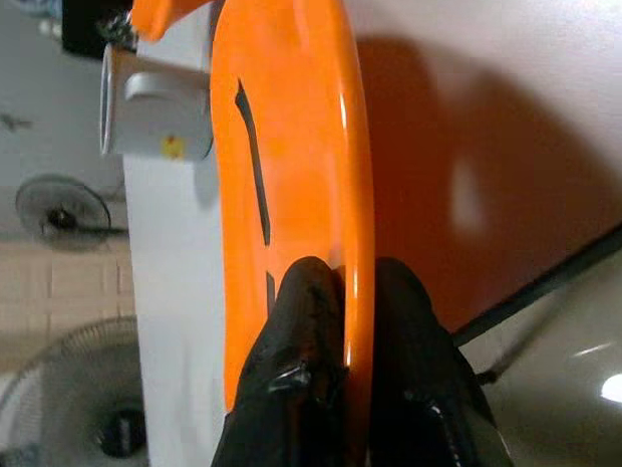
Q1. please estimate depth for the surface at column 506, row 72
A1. 10.5 cm.

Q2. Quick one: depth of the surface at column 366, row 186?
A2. 6.5 cm.

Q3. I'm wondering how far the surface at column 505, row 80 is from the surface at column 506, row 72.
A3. 0.2 cm.

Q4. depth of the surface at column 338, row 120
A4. 6.8 cm.

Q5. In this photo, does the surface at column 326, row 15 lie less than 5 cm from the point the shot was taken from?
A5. No.

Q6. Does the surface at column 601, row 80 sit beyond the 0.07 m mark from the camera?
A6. Yes.

